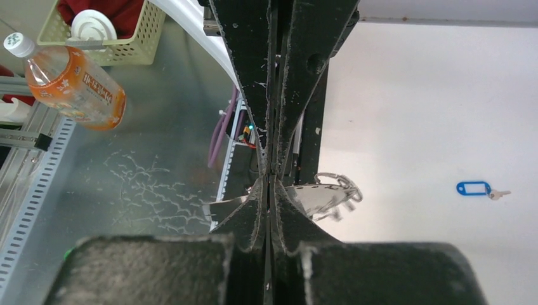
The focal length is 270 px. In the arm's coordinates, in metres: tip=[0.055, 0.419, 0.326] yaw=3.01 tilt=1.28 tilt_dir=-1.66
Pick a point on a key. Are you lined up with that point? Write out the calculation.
Key: at (495, 194)
Spot straight below the gripper: (293, 235)
Error right in the picture: about 0.318 m
Error up in the picture: about 0.058 m
Picture right, in the arm's axes = (cos(yaw), sin(yaw)) = (cos(3.01), sin(3.01)) = (-0.991, 0.131)
Picture up, in the arm's axes = (-sin(yaw), cos(yaw)) = (-0.131, -0.991)
Move = error right * picture right + error up * picture up = 0.318 * (-0.991, 0.131) + 0.058 * (-0.131, -0.991) = (-0.323, -0.016) m
New position = tip + move = (0.055, 0.419) + (-0.323, -0.016) = (-0.268, 0.403) m
Length of the move = sqrt((-0.323)^2 + (-0.016)^2) = 0.323 m
Lined up (within 0.02 m)? 0.323 >= 0.02, so no
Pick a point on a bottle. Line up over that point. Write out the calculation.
Bottle: at (70, 82)
Spot straight below the gripper: (293, 235)
Error right in the picture: about -0.332 m
Error up in the picture: about 0.215 m
Picture right, in the arm's axes = (cos(yaw), sin(yaw)) = (cos(3.01), sin(3.01)) = (-0.991, 0.131)
Picture up, in the arm's axes = (-sin(yaw), cos(yaw)) = (-0.131, -0.991)
Move = error right * picture right + error up * picture up = -0.332 * (-0.991, 0.131) + 0.215 * (-0.131, -0.991) = (0.301, -0.257) m
New position = tip + move = (0.055, 0.419) + (0.301, -0.257) = (0.356, 0.162) m
Length of the move = sqrt(0.301^2 + (-0.257)^2) = 0.396 m
Lined up before moving (within 0.02 m)? 0.396 >= 0.02, so no
